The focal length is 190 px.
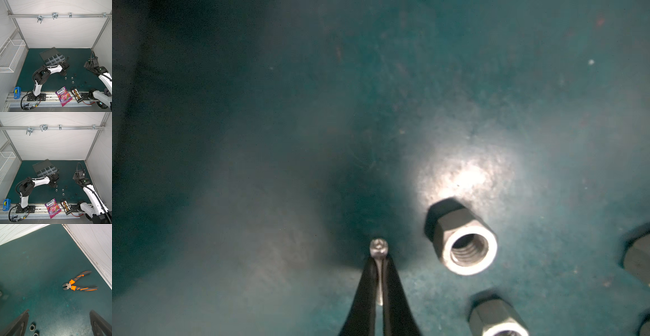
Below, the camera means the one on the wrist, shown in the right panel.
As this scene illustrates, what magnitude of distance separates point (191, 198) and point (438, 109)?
0.115 m

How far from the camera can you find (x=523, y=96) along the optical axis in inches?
2.90

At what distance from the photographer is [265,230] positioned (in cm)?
9.0

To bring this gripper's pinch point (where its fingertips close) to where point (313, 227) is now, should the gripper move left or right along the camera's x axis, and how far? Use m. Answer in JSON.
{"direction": "left", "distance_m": 0.030}

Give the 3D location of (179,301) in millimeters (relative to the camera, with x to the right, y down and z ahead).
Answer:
(-108, 71, 102)

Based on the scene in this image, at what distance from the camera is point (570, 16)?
67 mm

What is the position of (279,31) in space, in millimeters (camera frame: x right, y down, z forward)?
(-36, -44, 68)

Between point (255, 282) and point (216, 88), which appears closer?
point (216, 88)

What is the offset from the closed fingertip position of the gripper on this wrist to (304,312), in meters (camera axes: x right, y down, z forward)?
(-0.040, 0.027, 0.010)

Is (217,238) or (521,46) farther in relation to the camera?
(217,238)

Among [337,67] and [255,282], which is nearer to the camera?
[337,67]

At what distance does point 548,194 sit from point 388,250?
3.03 inches

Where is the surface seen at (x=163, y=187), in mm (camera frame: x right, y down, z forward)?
(-96, 10, 85)

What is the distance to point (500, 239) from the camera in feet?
0.299

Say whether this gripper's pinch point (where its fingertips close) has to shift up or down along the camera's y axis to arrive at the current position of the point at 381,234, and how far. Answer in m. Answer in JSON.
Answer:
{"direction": "up", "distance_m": 0.019}

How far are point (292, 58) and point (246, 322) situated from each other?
0.132 metres

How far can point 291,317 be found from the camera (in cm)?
10.5

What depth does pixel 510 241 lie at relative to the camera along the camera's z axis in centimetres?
9.1

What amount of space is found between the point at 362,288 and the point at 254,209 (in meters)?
0.058

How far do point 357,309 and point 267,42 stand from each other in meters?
0.093

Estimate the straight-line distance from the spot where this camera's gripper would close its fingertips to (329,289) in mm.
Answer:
28

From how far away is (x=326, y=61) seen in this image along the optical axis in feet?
0.232

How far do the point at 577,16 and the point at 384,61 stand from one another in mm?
70

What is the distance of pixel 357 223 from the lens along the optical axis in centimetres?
8.9

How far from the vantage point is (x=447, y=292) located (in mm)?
100
